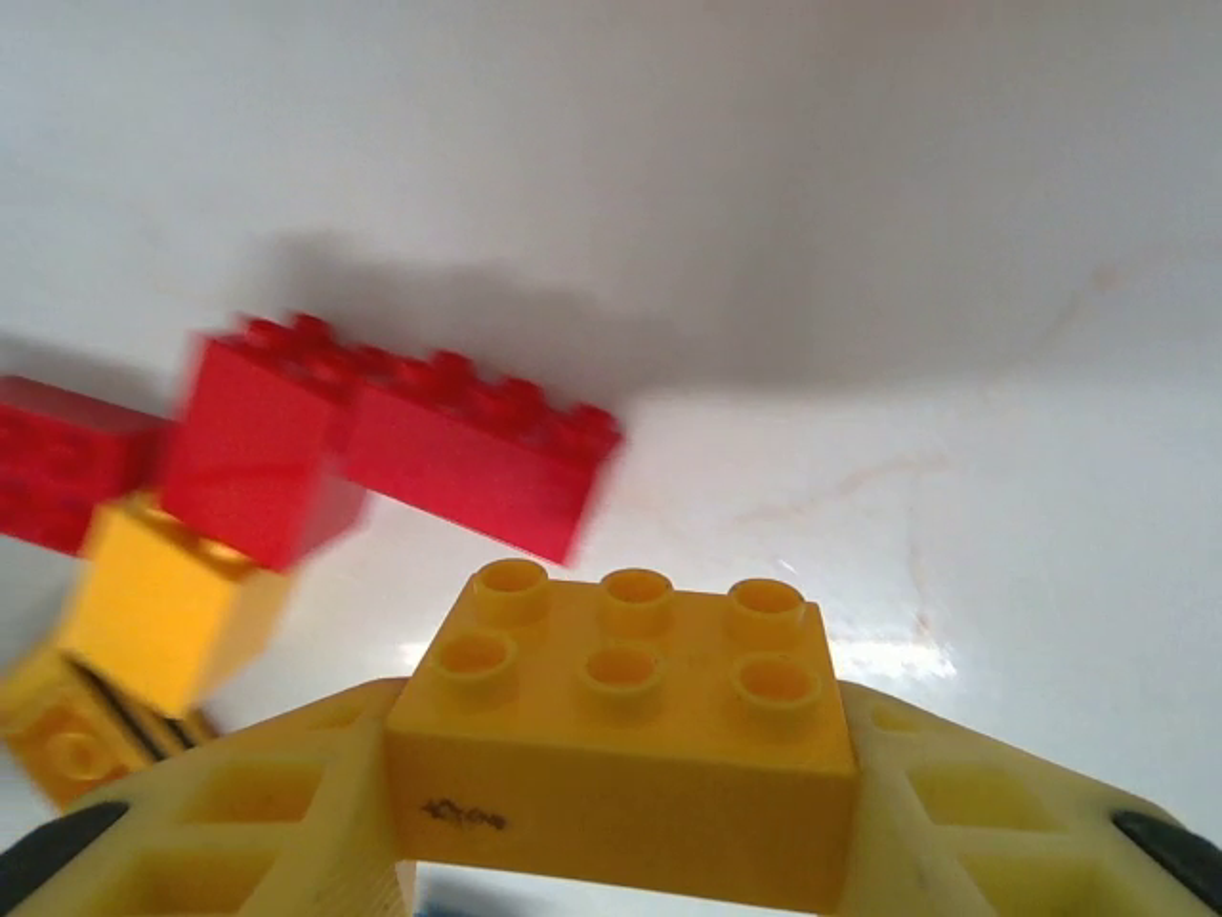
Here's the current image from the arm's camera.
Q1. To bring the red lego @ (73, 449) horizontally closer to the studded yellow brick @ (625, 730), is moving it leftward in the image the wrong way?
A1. yes

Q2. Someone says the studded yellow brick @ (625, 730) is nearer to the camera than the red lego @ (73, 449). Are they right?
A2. yes

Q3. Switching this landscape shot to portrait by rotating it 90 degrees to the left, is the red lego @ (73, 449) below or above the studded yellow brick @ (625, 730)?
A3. below

